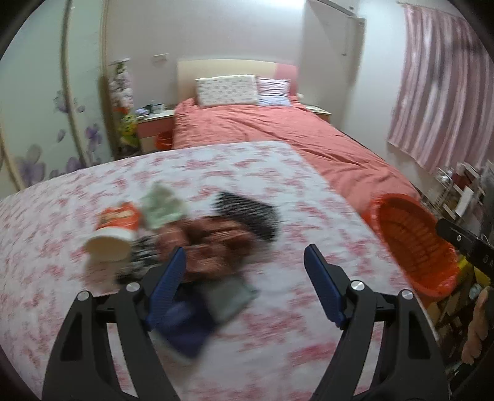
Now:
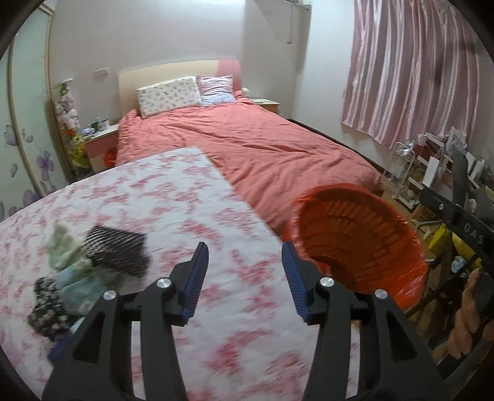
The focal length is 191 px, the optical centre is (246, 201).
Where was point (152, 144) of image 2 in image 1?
[214, 133]
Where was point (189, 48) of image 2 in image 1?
[249, 47]
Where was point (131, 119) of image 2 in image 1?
[188, 107]
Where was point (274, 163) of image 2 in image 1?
[332, 170]
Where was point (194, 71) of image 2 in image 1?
[252, 70]
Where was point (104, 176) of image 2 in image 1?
[197, 151]
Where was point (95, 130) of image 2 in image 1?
[149, 111]
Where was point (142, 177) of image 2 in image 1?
[242, 159]
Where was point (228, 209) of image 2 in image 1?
[330, 198]
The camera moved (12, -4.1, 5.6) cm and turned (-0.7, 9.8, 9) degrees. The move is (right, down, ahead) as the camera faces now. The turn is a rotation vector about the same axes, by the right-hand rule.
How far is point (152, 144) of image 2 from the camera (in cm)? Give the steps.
In image 1: (214, 133)
Lens distortion: too large to triangulate
Depth by eye ≈ 108.5 cm
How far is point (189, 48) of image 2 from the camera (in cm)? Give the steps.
In image 1: (249, 47)
Lens distortion: too large to triangulate
Depth by eye ≈ 158.6 cm
